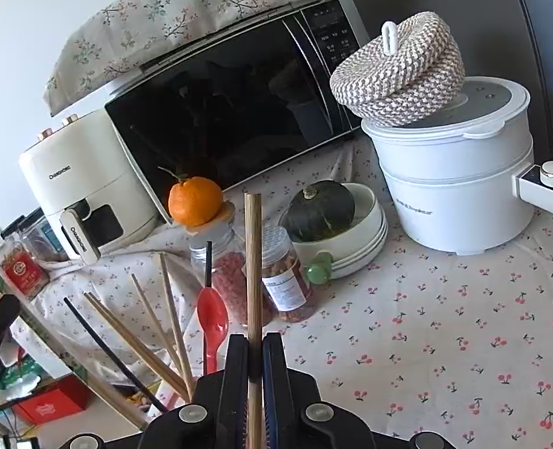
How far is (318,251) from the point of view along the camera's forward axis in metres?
0.456

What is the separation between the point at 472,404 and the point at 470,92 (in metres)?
0.381

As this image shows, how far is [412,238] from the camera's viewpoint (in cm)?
47.5

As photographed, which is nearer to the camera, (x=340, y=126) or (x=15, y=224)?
(x=340, y=126)

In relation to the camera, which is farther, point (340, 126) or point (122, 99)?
point (340, 126)

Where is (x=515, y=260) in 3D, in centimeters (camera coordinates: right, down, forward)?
(30.5, 3.8, 37.3)

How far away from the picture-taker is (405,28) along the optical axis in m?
0.371

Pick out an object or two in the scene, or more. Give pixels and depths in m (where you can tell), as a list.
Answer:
- glossy red plastic spoon (212,315): 0.251 m
- cherry-print tablecloth (484,355): 0.297 m
- bare round wooden chopstick (254,263)

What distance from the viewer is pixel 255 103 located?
0.584m

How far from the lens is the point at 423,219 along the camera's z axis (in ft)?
1.398

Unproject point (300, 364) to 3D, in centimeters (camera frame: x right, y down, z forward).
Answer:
(3.0, 16.4, 39.4)

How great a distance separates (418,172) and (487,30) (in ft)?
1.069

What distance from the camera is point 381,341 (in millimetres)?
374

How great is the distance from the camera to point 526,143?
0.343 meters

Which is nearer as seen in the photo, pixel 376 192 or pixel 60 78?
pixel 60 78

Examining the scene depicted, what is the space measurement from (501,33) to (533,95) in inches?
4.28

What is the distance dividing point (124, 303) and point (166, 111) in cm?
38.8

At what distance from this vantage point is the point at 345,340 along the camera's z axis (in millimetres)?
397
